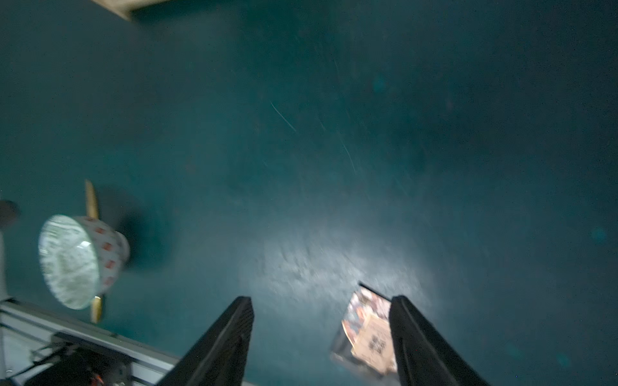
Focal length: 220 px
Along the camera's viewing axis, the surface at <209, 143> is 279 millimetres out.
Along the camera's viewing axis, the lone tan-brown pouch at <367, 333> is 228 millimetres out.
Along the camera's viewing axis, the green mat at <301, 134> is 242 millimetres out.
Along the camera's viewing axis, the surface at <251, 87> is 257 millimetres out.
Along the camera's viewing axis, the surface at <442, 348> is 65 millimetres out.
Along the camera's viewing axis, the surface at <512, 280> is 191 millimetres out.
